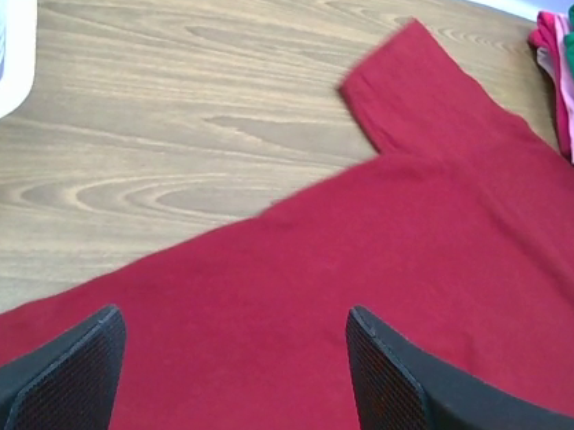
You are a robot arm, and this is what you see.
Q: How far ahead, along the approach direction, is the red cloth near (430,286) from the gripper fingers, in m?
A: 0.198 meters
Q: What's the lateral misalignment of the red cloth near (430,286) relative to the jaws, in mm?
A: Right: 161 millimeters
